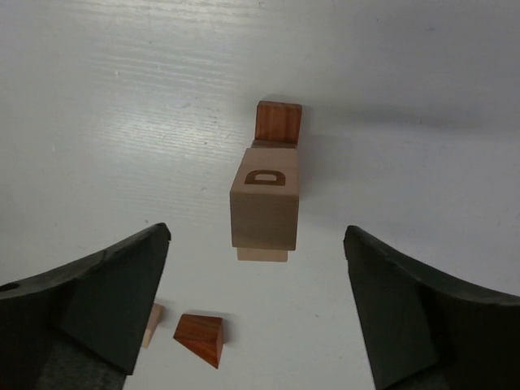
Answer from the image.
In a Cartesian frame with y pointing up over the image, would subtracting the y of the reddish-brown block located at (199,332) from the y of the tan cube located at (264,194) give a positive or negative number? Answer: Positive
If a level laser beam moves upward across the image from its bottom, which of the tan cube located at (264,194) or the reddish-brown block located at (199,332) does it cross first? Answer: The reddish-brown block
